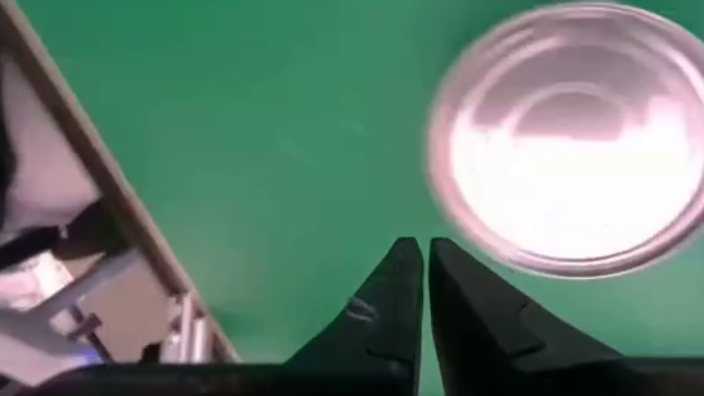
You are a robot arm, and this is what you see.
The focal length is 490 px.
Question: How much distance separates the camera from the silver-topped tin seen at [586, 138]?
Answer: approximately 5 inches

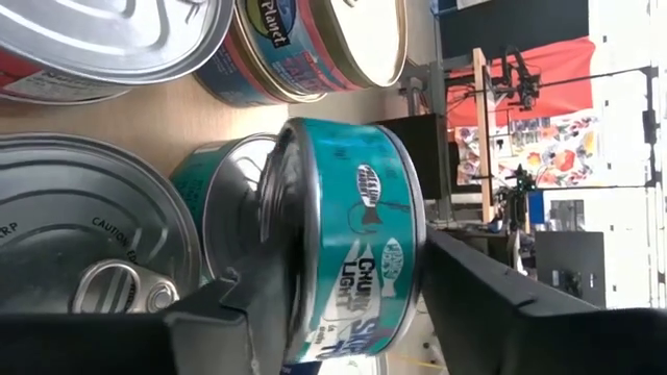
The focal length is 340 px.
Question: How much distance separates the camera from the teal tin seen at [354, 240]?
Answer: approximately 3 inches

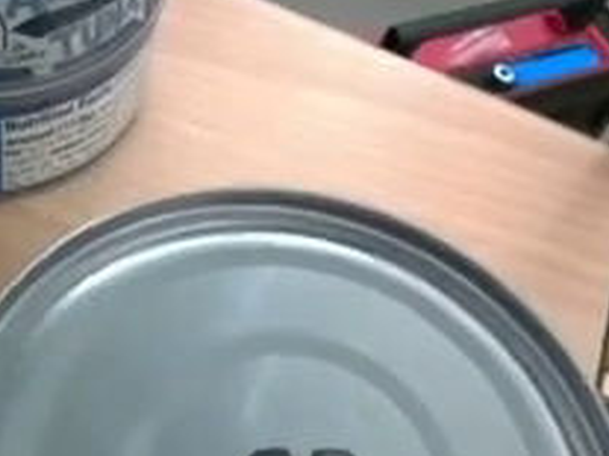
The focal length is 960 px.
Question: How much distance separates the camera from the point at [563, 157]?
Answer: approximately 10 inches

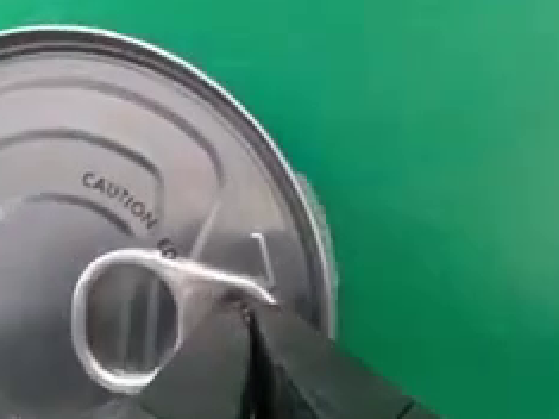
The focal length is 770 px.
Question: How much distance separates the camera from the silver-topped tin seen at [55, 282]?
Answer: approximately 4 inches

